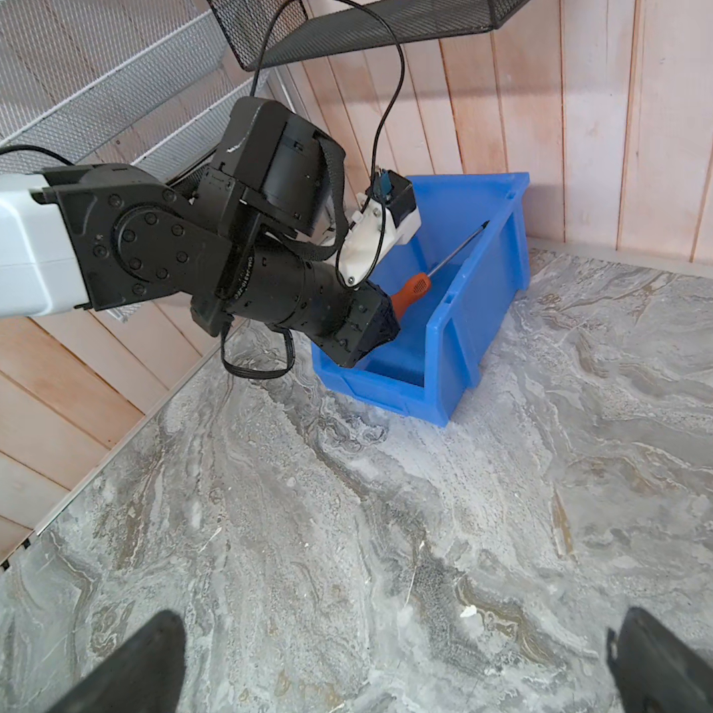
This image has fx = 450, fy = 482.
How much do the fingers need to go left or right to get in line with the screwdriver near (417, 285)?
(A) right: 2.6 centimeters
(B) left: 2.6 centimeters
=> (A)
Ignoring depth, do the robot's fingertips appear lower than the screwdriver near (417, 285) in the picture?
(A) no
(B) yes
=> (B)
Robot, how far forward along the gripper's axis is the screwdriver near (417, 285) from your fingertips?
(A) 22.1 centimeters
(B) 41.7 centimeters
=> (B)
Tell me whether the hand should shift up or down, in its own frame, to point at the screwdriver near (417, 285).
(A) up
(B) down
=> (B)
